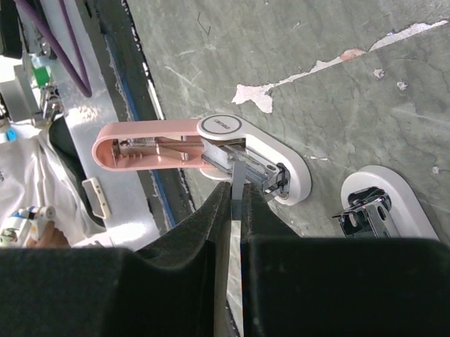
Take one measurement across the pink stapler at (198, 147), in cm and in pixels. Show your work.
Physical size ≈ 10.7 cm
Edge pixels: (102, 129), (309, 169)
Apparent size = √((309 − 102)² + (169 − 129)²) = 211 px
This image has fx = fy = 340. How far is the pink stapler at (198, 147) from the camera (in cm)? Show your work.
Distance = focal length × physical size / apparent size = 340 × 10.7 / 211 = 17.2 cm
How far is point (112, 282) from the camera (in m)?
0.031
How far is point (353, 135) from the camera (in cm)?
13.0
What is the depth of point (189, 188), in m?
0.280
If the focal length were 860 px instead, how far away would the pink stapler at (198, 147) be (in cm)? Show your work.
Distance = focal length × physical size / apparent size = 860 × 10.7 / 211 = 43.6 cm
